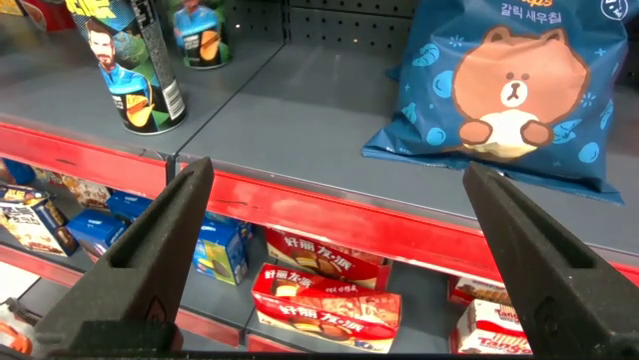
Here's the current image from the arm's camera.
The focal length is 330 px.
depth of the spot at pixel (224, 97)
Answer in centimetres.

37.9 centimetres

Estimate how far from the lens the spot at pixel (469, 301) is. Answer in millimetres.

575 millimetres

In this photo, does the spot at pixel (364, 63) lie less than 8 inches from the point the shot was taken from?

no

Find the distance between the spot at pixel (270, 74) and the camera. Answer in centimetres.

42.0 centimetres

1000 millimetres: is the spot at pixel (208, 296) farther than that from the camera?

no

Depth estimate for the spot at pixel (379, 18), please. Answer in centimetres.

43.7 centimetres

